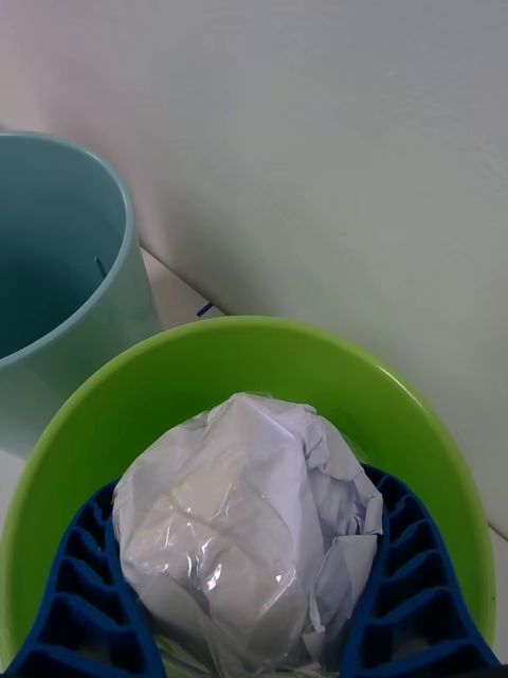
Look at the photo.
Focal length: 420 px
* **depth of the spot at (64, 225):** 297 millimetres.
* **measured depth of the spot at (437, 105):** 178 millimetres.
* **direct distance the trash at (238, 518)–the blue bin at (58, 297):** 323 millimetres.
* **camera proximity the spot at (250, 69) vs the blue bin at (58, 297):** The spot at (250, 69).
* **the spot at (446, 372) → the spot at (405, 255) length:** 90 millimetres.
